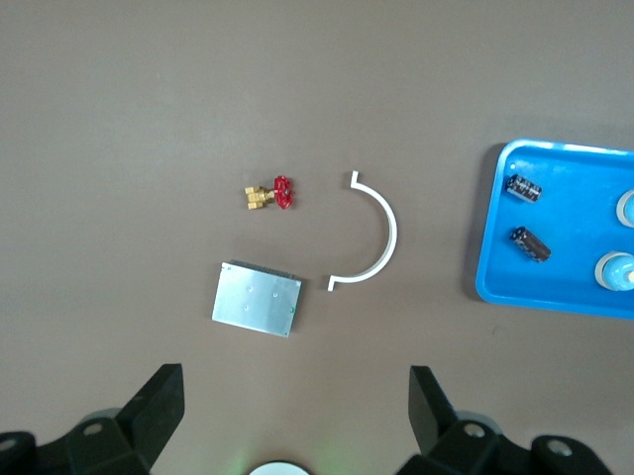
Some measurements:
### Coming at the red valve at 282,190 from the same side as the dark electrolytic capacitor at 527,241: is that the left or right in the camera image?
right

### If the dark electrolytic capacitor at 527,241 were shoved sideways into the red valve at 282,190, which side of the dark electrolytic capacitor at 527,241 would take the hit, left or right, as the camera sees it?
left

